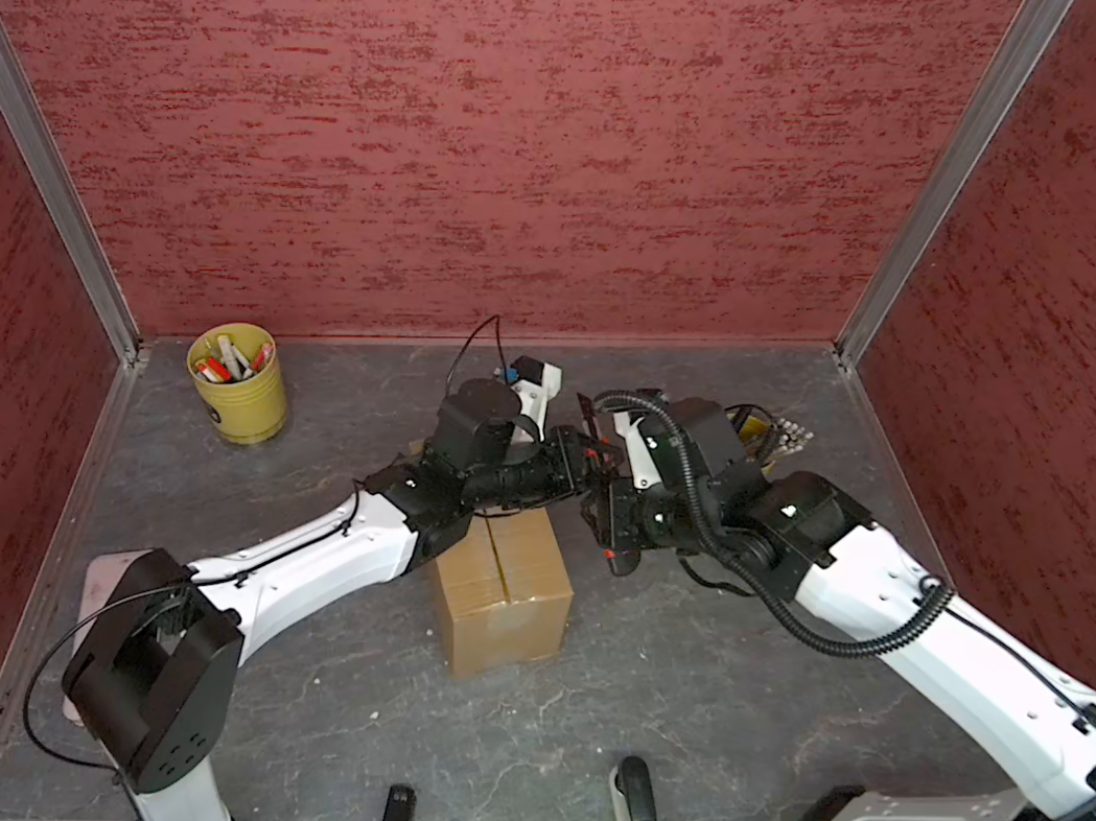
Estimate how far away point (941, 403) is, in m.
1.063
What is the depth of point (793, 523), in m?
0.522
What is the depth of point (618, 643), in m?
0.917
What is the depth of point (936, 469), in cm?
107.5
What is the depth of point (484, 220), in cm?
107.6
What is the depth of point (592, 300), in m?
1.195
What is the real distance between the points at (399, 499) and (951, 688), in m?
0.400
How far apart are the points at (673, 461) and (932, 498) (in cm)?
71.6
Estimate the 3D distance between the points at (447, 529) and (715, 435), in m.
0.227
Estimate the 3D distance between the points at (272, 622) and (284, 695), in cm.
42.3
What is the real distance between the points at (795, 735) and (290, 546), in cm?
65.2
